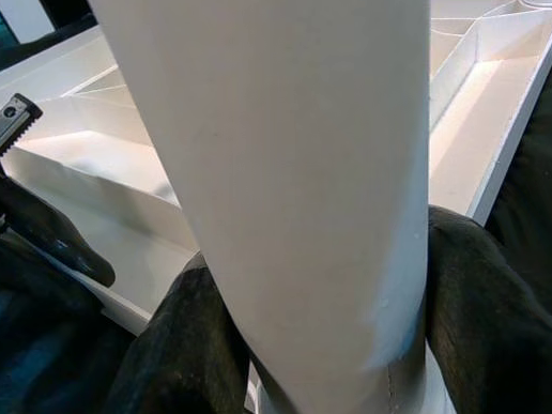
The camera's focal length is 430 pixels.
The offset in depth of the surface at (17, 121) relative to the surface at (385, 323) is 142 millimeters.
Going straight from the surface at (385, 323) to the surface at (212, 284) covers 27 millimeters.
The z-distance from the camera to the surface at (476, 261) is 65 millimeters.
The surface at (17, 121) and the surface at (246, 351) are 189 millimeters apart.
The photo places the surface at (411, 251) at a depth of 60 millimeters.
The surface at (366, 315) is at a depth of 60 millimeters.
